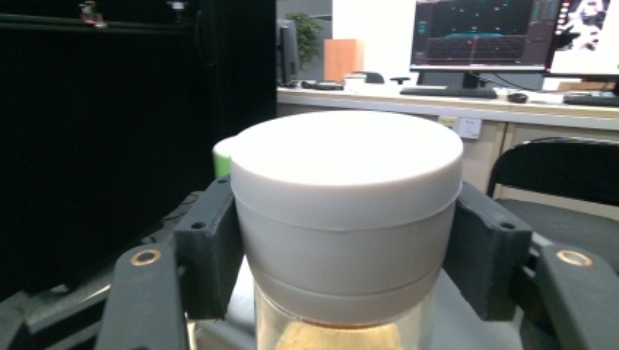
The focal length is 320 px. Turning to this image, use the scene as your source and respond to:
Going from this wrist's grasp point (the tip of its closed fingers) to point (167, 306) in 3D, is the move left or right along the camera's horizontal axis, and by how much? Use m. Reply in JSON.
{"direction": "left", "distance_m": 0.034}

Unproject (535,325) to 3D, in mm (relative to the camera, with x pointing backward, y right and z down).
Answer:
(-69, 50, 33)

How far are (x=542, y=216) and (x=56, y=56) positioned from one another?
177.3cm

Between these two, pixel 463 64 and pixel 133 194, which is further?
pixel 463 64

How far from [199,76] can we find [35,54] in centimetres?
65.7

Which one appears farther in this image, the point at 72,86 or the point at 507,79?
the point at 507,79

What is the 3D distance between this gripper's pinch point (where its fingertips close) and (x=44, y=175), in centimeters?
131.1

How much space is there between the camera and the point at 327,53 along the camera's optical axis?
157.13 inches

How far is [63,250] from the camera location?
3.760 feet

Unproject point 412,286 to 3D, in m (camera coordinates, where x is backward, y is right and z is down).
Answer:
(-0.078, 0.025, 0.027)

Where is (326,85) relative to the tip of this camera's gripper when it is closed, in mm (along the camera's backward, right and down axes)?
(-1737, 93, -529)

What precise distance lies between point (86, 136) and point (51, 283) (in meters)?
0.544

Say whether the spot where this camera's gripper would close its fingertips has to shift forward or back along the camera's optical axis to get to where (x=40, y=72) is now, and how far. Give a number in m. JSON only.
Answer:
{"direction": "forward", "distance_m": 0.908}

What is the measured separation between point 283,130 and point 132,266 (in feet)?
0.172

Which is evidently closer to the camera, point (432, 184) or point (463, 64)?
point (432, 184)

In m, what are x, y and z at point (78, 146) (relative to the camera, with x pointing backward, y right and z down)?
(-1.144, -0.837, -0.104)

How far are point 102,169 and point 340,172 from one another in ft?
4.640

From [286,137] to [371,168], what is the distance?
2.9cm

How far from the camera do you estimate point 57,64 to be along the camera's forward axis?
3.474 ft

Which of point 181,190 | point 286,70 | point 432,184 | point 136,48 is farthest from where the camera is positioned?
point 286,70

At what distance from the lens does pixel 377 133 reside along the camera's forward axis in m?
0.088

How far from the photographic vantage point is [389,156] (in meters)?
0.074

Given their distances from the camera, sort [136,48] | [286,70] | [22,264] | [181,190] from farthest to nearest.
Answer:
[286,70] → [181,190] → [136,48] → [22,264]

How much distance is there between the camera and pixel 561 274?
6.2 centimetres

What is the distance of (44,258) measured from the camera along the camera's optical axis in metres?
1.098

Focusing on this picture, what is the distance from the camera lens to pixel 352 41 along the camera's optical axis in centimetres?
378.1

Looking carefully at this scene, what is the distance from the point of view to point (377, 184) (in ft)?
0.211
